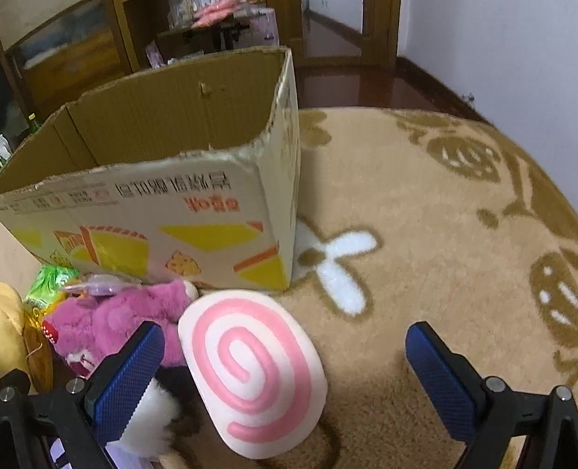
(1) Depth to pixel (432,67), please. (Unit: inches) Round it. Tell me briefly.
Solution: It's about 53 in away.
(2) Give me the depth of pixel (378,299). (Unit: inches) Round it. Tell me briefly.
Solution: 7 in from the camera.
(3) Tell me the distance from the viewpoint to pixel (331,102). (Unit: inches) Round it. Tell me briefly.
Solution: Pixel (331,102) sits about 53 in away.
